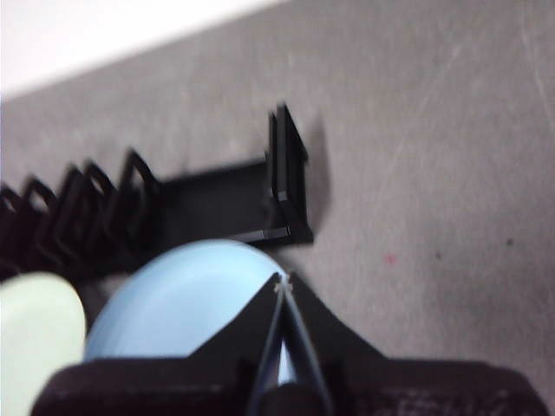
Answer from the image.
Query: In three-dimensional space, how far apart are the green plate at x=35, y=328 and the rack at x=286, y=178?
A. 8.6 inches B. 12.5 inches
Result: B
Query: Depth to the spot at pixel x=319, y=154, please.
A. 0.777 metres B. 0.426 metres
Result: B
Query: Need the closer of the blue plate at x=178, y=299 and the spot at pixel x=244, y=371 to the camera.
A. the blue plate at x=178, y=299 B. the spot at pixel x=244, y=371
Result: B
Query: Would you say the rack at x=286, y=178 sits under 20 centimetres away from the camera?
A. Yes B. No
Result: B
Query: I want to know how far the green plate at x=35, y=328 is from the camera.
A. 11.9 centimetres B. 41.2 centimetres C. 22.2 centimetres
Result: B
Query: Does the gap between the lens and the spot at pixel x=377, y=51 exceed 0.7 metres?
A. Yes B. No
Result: B
